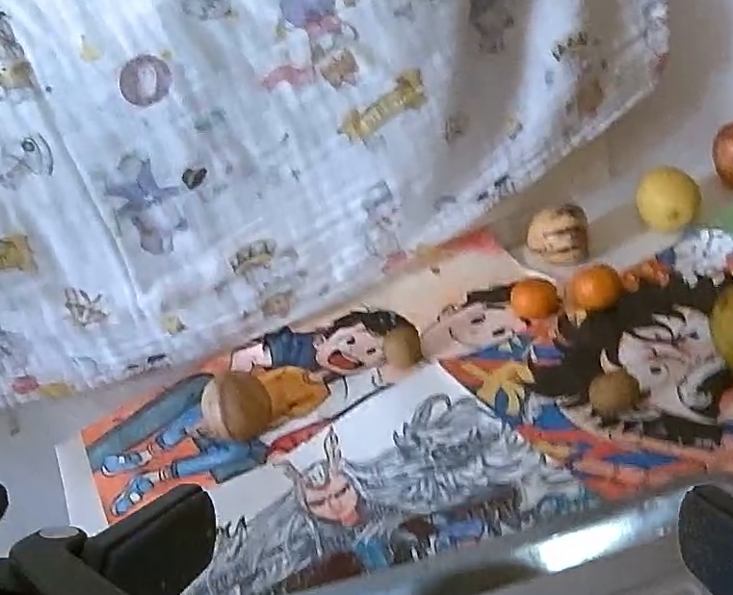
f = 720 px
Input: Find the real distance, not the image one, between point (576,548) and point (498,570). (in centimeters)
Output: 3.9
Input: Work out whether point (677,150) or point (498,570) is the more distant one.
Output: point (677,150)
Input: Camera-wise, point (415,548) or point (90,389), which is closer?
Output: point (415,548)
